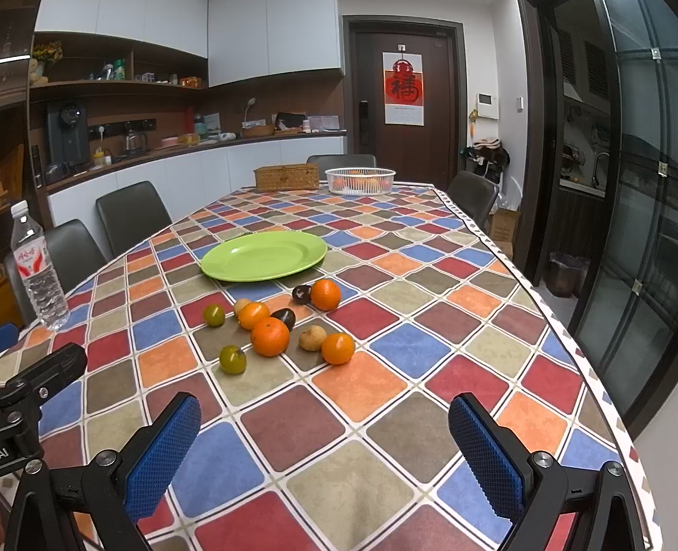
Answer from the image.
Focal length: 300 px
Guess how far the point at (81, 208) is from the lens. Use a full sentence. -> In camera coordinates, the point at (81, 208) has a depth of 86.4 centimetres.
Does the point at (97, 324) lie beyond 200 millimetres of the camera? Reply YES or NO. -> YES
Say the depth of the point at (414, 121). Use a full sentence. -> Seen from the camera, the point at (414, 121) lies at a depth of 230.6 centimetres.
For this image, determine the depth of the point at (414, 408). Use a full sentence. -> In camera coordinates, the point at (414, 408) has a depth of 23.6 centimetres.
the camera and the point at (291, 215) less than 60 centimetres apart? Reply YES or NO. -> NO
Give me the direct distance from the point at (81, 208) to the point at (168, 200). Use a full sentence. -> A string stretched from the point at (81, 208) to the point at (168, 200) would measure 61.6 centimetres.
